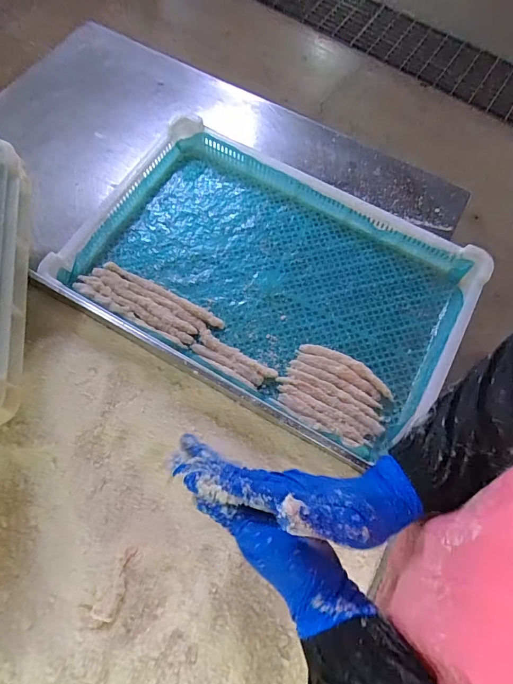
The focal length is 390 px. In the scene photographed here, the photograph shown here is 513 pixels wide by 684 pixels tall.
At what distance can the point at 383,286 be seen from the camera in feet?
2.14

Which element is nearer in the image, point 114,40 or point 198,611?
point 198,611

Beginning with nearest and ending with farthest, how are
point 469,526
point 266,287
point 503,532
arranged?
point 503,532 → point 469,526 → point 266,287

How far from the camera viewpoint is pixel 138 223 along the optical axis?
0.69m

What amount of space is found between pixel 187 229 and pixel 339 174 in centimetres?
31.6

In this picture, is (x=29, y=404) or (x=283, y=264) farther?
(x=283, y=264)

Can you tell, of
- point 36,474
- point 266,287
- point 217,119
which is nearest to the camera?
point 36,474

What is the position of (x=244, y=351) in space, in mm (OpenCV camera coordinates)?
(-18, 15, 604)

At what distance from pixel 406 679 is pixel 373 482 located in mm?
127

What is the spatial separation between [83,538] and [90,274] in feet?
1.28

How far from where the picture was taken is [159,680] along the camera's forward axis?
43.2 cm

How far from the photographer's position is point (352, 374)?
22.98 inches

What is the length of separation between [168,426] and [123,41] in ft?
2.90

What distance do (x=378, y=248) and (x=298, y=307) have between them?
0.18 meters

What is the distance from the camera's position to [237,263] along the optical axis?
65.9cm

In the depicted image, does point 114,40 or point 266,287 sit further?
point 114,40

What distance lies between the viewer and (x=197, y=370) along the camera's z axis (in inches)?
20.11

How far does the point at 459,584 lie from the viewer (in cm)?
24.4

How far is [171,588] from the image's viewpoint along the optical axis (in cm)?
47.1

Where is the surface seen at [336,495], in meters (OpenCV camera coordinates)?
(0.062, 0.119, 0.305)

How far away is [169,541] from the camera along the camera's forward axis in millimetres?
487

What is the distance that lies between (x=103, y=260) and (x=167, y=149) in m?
0.23

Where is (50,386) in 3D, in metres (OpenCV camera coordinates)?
(-0.295, 0.064, 0.563)
